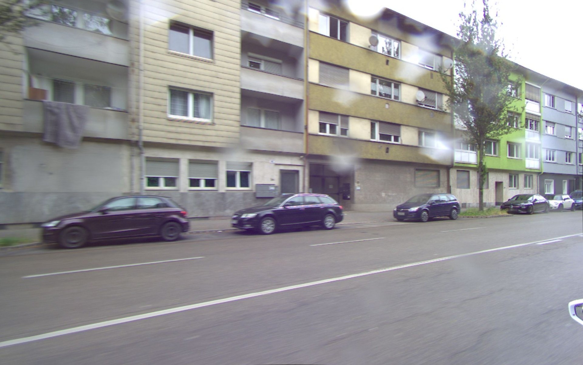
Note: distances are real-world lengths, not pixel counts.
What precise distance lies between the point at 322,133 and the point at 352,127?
7.95ft

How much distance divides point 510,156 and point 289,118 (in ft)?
78.7

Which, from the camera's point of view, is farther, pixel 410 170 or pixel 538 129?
pixel 538 129

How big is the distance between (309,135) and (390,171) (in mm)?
7955

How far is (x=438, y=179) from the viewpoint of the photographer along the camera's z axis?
79.0 feet

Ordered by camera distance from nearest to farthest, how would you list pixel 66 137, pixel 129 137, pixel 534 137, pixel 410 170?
pixel 66 137, pixel 129 137, pixel 410 170, pixel 534 137

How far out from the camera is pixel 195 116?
1403 centimetres

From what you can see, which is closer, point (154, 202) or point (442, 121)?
point (154, 202)

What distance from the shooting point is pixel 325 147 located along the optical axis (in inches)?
708

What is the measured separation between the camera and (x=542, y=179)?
110 feet

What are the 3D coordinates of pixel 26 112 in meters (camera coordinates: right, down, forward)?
(-9.75, -2.54, 10.92)

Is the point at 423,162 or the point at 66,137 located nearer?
the point at 66,137

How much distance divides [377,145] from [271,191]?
8.41 metres

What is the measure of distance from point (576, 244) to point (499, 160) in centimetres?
2373

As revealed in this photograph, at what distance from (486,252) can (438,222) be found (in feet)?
21.2

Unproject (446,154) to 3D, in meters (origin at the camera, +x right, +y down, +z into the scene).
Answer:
(12.30, -2.37, 24.03)

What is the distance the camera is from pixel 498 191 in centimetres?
2892

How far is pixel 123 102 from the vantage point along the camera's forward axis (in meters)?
13.6

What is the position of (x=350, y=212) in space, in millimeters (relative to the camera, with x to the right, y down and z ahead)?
(3350, 1578, 17621)

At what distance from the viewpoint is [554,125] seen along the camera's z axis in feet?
112

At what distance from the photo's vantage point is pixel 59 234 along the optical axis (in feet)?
26.0

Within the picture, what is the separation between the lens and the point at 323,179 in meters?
20.8

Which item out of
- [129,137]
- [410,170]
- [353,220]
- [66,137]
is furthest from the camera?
[410,170]
